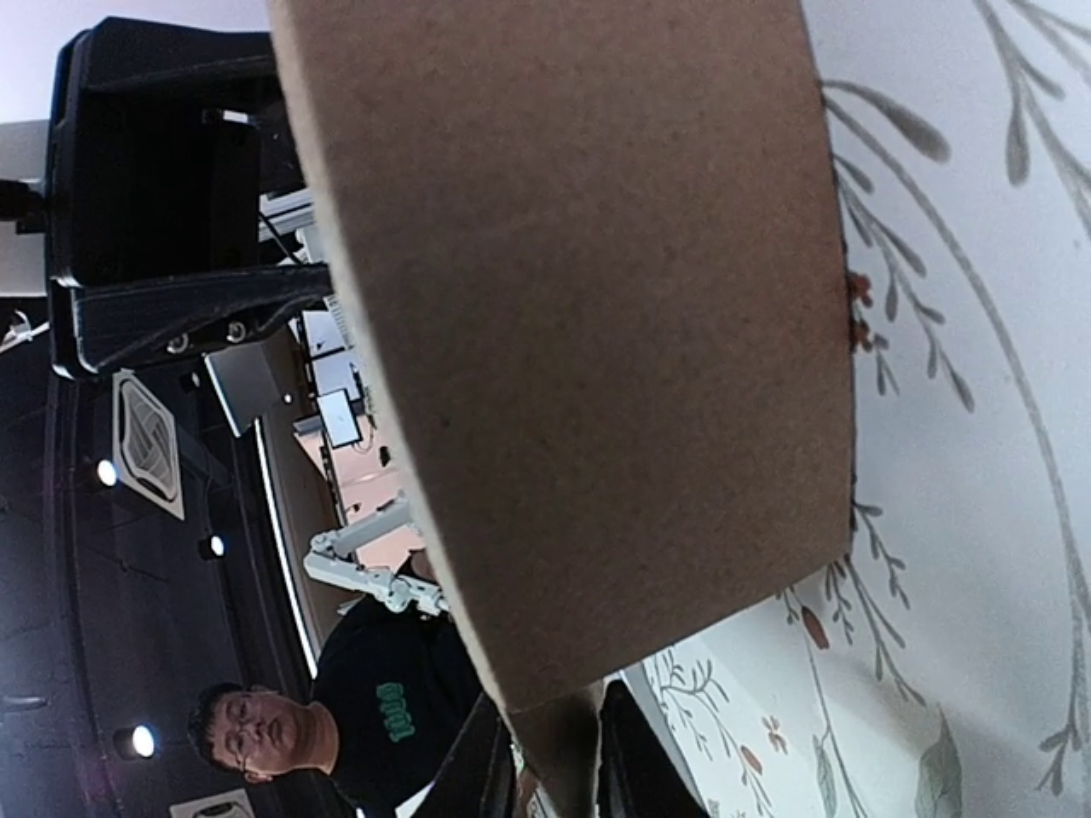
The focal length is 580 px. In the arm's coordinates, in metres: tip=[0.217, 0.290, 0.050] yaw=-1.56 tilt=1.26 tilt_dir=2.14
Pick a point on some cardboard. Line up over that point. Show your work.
Cardboard: pixel (573, 195)
Where the gripper would land: (766, 609)
Gap right in the image: about -0.029 m
Gap up in the image: about 0.077 m
Image right, in the arm's axes = (cos(yaw), sin(yaw)) = (cos(-1.56), sin(-1.56)) = (0.011, -1.000)
Image up, in the arm's axes = (-sin(yaw), cos(yaw)) = (1.000, 0.011)
Move = gap right * image right + gap up * image up = -0.029 * (0.011, -1.000) + 0.077 * (1.000, 0.011) = (0.077, 0.030) m
Target = tip + move = (0.217, 0.290) + (0.077, 0.030) = (0.294, 0.320) m
Distance to move = sqrt(0.077^2 + 0.030^2) = 0.083 m
Lined up before the move (within 0.02 m)? 0.083 >= 0.02, so no
